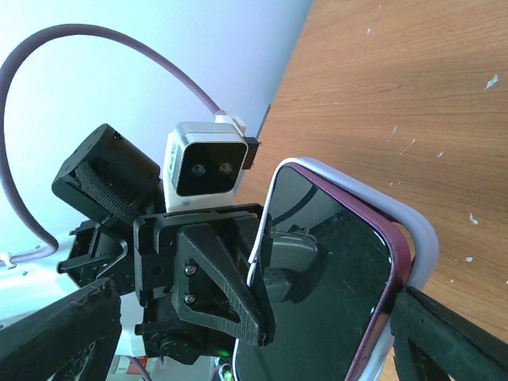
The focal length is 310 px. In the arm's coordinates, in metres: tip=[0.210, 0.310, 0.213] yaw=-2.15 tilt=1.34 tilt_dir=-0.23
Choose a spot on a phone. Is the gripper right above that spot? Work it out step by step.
Phone: pixel (337, 259)
Spot straight below the gripper: (330, 311)
Offset right in the picture ≈ 0.012 m
Offset up in the picture ≈ 0.013 m
Picture right, in the arm's axes = (cos(yaw), sin(yaw)) = (cos(-2.15), sin(-2.15)) = (-0.547, -0.837)
Picture up, in the arm's axes = (-sin(yaw), cos(yaw)) = (0.837, -0.547)
Move = offset right × picture right + offset up × picture up = 0.012 × (-0.547, -0.837) + 0.013 × (0.837, -0.547) = (0.004, -0.017) m
Goal = tip + move = (0.210, 0.310) + (0.004, -0.017) = (0.214, 0.293) m
Distance to move = √(0.004² + (-0.017)²) = 0.017 m
Lined up (within 0.02 m)? 0.017 < 0.02, so yes
